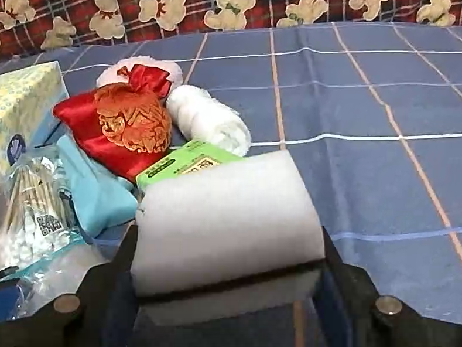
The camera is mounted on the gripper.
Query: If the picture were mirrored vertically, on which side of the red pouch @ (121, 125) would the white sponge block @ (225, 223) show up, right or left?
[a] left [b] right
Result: [b]
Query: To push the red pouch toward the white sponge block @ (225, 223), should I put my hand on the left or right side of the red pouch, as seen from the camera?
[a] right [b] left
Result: [b]
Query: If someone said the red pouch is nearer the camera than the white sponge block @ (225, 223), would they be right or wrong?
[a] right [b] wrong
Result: [b]
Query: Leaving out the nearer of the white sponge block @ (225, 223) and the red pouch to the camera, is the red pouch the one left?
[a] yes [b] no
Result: [a]
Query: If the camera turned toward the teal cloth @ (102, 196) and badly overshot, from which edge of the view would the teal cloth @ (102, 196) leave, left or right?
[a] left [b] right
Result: [b]
